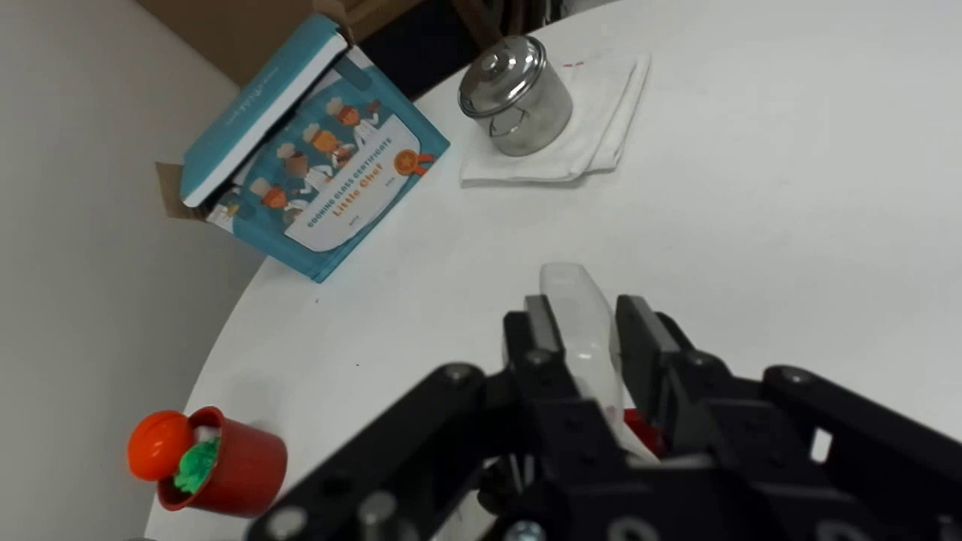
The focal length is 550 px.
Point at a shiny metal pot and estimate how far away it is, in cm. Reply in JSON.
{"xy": [512, 92], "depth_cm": 50.4}
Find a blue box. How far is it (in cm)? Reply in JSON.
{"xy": [322, 145], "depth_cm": 57.8}
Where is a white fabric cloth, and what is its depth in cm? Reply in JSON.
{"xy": [603, 80], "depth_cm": 55.5}
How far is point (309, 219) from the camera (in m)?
0.615
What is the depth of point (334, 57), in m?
0.531
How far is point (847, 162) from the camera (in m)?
0.380
